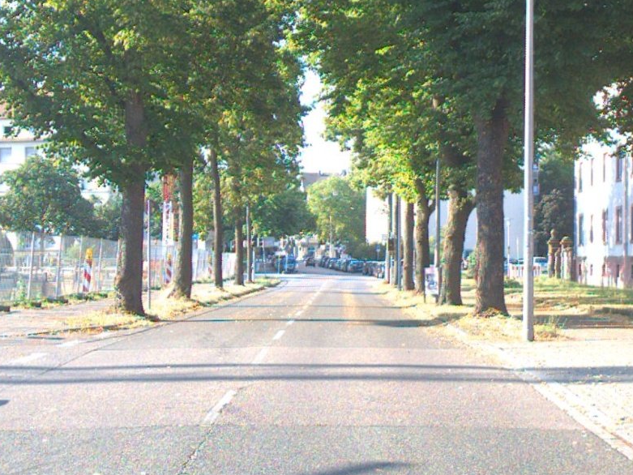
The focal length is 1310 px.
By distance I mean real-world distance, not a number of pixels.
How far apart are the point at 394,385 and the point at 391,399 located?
1.25 m

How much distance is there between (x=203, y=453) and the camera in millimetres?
9374

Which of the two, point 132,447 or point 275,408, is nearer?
point 132,447

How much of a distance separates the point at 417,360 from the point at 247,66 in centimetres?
2417

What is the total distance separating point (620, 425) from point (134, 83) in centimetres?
2175

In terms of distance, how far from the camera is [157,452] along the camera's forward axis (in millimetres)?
9529

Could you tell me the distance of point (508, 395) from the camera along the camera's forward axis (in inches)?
519

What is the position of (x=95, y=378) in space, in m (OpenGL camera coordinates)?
(-2.64, -1.61, -15.76)

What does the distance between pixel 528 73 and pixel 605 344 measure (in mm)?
7996

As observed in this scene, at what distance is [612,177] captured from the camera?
73.9 meters

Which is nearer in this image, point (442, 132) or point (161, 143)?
point (161, 143)

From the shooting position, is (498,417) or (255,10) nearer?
(498,417)

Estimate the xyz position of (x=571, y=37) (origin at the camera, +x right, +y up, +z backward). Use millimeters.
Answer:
(5179, 3862, -26378)

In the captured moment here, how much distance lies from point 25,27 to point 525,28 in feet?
37.3

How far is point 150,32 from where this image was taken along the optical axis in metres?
29.9

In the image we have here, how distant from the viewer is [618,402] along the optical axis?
41.5 feet

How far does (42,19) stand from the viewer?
1223 inches

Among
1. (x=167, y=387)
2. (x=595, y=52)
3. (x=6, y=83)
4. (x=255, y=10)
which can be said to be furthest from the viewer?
(x=255, y=10)

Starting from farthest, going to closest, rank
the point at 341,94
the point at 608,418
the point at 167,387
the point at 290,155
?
the point at 290,155
the point at 341,94
the point at 167,387
the point at 608,418

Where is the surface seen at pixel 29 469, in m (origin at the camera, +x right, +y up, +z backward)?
(-1.96, -1.51, -9.01)

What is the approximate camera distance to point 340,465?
8.83 meters

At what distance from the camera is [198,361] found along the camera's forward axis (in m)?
17.7

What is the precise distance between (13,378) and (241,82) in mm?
25176
